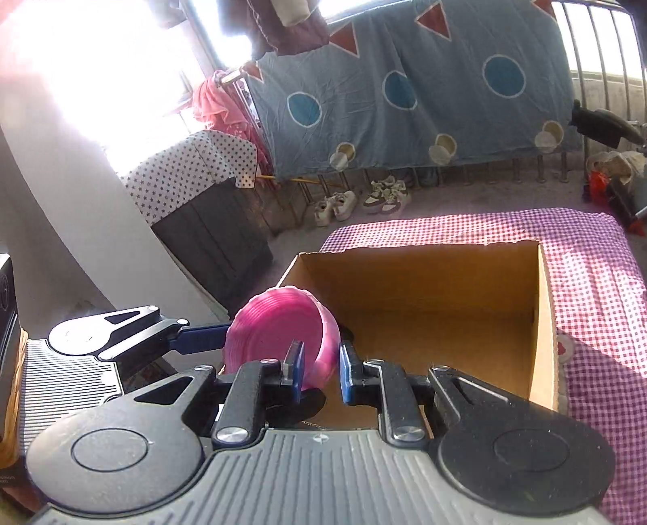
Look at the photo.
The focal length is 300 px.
<question>From the camera, how far is the spot at pixel (x=460, y=60)?
A: 35 cm
B: 58 cm
C: 96 cm</question>
<answer>C</answer>
<question>How much distance separates the camera from the star-patterned covered cabinet at (x=190, y=169)?
A: 31 cm
B: 106 cm
C: 58 cm
D: 194 cm</question>
<answer>B</answer>
<question>If I'm looking through this camera, how far away is the bowl at (x=279, y=335)?
A: 16 cm
B: 30 cm</question>
<answer>A</answer>
<question>From this vantage point, how far off is the box at (x=445, y=319)?
A: 36 cm
B: 25 cm</question>
<answer>A</answer>
<question>how far the box at (x=445, y=319) from the bowl at (x=279, y=335)
A: 26 cm
B: 14 cm</question>
<answer>A</answer>
<question>How much greater is the camera distance to the spot at pixel (x=459, y=120) than to the spot at pixel (x=471, y=41)?
A: 58 cm
B: 114 cm
C: 29 cm
D: 224 cm</question>
<answer>C</answer>
<question>Quick one: the spot at pixel (x=257, y=433) nearer the lens than the spot at pixel (x=532, y=335)?
A: No
B: Yes</question>
<answer>B</answer>
